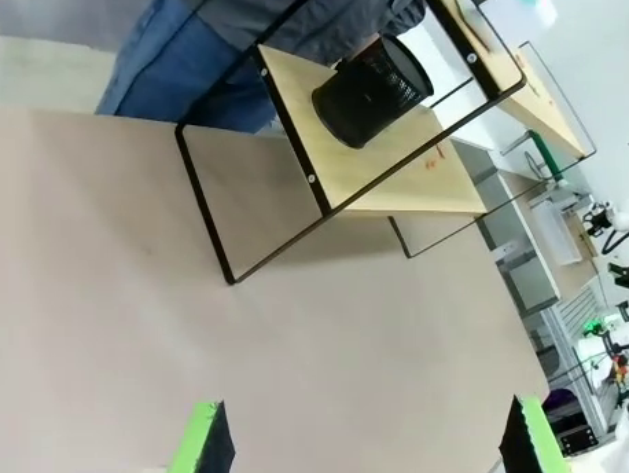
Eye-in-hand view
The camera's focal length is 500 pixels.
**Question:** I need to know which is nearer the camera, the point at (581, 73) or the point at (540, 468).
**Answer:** the point at (540, 468)

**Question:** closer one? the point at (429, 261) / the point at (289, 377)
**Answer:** the point at (289, 377)

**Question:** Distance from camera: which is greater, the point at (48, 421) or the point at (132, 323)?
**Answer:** the point at (132, 323)

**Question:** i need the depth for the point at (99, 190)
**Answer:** 469 mm

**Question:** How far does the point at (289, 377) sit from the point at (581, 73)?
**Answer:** 3356 mm

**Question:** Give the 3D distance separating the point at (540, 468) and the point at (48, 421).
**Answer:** 361 mm

